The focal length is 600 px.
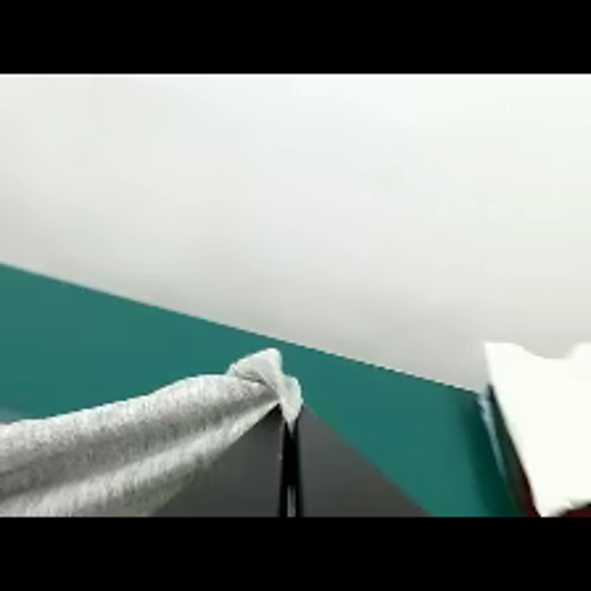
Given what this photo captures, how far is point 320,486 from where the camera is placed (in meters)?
0.115

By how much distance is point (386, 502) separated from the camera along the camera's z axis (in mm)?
108

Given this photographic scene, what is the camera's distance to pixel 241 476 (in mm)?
119

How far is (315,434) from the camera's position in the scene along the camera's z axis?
5.66 inches

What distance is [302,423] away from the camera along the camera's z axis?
0.149m

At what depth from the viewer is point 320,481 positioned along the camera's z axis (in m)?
0.117

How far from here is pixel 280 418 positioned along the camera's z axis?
0.501 ft
